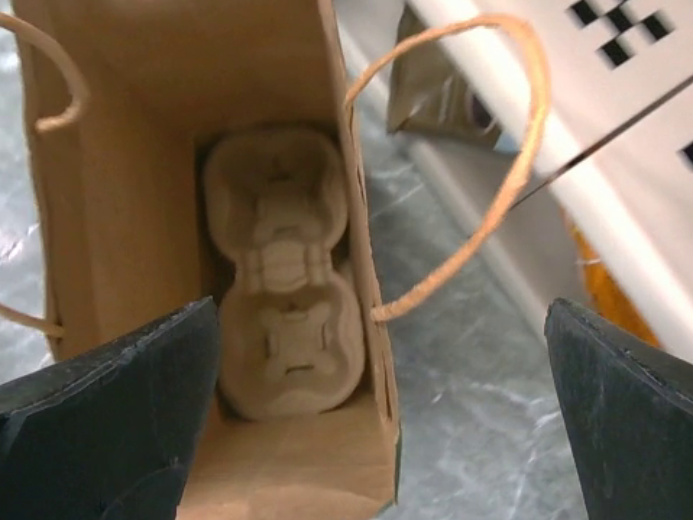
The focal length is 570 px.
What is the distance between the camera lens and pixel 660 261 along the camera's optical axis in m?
0.240

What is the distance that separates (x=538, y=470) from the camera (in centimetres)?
45.2

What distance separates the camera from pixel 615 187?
9.60 inches

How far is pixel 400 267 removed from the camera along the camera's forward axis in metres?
0.471

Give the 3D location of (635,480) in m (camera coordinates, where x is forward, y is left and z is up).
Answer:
(0.091, -0.048, -0.037)

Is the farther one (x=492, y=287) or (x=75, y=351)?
(x=492, y=287)

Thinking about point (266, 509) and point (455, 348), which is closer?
point (266, 509)

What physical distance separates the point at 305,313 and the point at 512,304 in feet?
0.560

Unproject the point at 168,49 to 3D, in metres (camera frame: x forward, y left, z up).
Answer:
(0.287, 0.088, 0.104)

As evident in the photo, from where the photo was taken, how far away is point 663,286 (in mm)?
241

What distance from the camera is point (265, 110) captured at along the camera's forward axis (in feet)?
1.305

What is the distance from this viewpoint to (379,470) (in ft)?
0.740

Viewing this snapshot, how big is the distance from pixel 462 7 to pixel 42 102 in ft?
0.584

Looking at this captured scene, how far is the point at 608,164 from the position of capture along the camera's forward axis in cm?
24.5

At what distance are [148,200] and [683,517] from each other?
29.5cm

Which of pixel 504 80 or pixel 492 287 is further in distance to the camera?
pixel 492 287

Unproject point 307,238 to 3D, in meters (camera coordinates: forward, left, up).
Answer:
(0.440, 0.029, 0.017)

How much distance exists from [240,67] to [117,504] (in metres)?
0.266

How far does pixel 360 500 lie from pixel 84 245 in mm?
144

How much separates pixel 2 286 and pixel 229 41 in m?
0.315

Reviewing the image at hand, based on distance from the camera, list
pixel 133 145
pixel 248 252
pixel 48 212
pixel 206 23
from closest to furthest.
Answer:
pixel 48 212
pixel 206 23
pixel 133 145
pixel 248 252

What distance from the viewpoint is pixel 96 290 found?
23.8cm

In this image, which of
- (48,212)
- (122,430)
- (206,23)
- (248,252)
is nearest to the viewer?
(122,430)
